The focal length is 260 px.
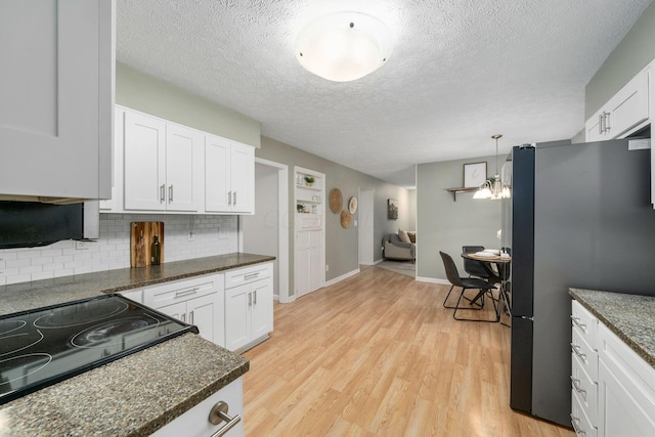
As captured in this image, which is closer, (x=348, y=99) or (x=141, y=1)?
(x=141, y=1)

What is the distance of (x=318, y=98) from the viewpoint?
2469mm

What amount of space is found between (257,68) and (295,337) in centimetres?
252

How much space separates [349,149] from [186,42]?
2.82m

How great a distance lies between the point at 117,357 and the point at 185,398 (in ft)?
1.04

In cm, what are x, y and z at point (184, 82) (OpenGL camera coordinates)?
(-119, 113, -219)

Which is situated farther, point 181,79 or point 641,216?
point 181,79

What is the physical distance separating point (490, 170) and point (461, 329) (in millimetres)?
2957

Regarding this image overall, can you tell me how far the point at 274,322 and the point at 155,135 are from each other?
2.32 meters

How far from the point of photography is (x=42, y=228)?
98cm

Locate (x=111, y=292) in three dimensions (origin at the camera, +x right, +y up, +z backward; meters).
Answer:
(-1.26, -0.43, -1.52)

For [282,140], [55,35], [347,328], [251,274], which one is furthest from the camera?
[282,140]

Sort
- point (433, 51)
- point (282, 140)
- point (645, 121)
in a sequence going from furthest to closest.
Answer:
point (282, 140)
point (433, 51)
point (645, 121)

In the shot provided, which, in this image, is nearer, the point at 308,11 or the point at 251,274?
the point at 308,11

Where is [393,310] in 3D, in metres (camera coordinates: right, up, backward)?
(0.90, -1.25, -3.57)

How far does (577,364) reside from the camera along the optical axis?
1.42 meters

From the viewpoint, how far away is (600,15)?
1452mm

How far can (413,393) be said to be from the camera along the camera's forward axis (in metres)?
1.90

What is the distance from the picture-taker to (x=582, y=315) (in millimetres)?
1356

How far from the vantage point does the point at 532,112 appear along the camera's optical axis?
2.74m

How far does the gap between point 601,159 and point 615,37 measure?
0.84m

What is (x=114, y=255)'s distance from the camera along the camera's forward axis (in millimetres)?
2080

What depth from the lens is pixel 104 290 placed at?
151 centimetres
